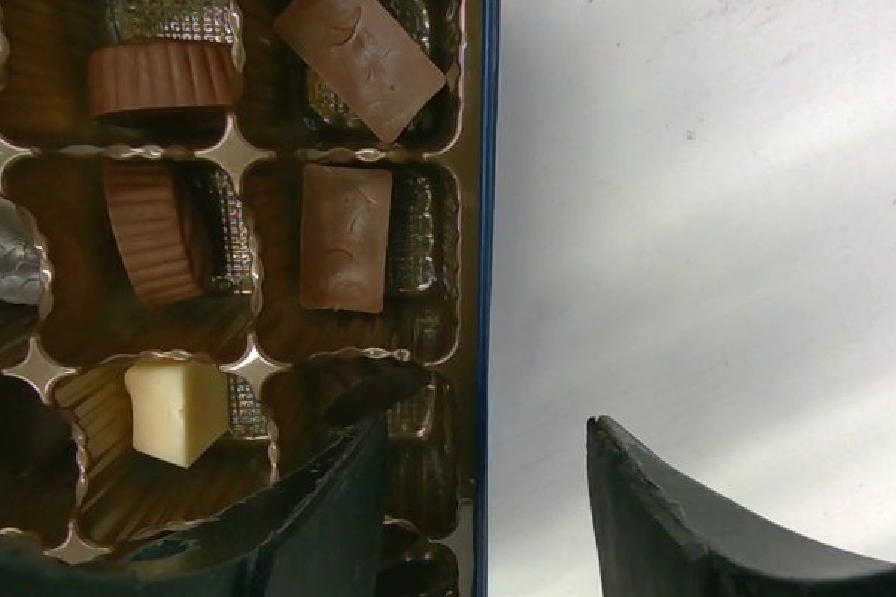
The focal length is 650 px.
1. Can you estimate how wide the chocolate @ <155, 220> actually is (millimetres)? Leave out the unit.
19
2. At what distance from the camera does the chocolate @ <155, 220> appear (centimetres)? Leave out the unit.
14.8
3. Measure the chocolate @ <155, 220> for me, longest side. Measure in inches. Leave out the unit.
1.3
